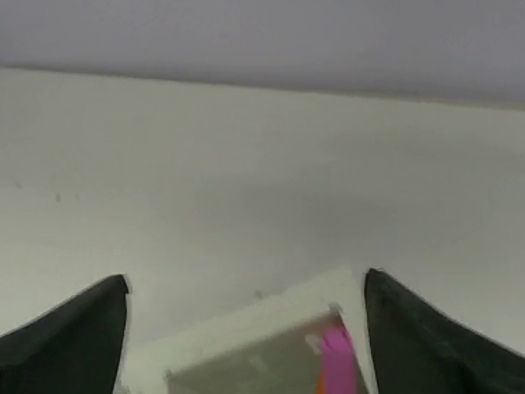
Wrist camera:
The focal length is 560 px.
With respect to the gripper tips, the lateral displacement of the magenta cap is 0.033 m right.
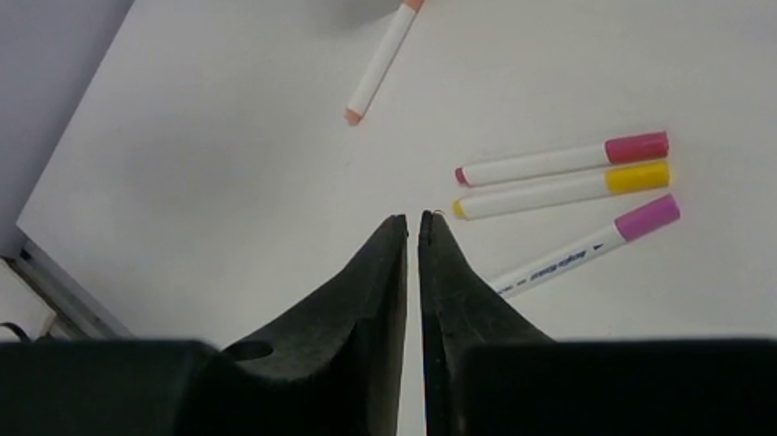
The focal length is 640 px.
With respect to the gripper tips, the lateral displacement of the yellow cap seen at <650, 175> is 0.111 m right.
